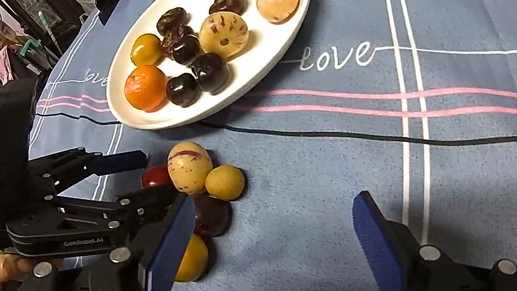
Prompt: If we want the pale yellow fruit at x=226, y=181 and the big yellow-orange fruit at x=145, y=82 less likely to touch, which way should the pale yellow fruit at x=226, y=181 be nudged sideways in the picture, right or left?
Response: right

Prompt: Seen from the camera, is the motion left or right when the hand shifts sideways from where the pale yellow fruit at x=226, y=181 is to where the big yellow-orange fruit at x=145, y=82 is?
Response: left

